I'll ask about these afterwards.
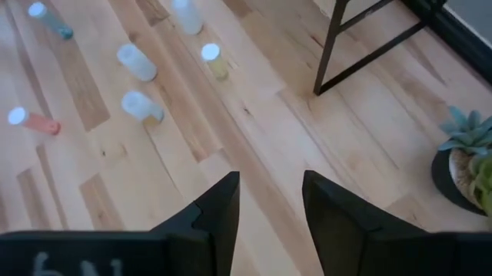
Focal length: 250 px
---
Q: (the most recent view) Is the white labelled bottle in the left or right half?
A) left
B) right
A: A) left
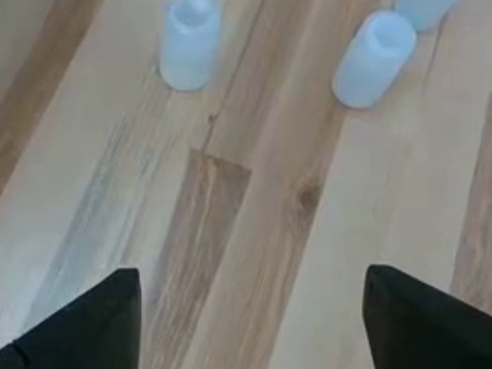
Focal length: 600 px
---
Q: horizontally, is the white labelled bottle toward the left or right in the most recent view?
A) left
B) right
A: B) right
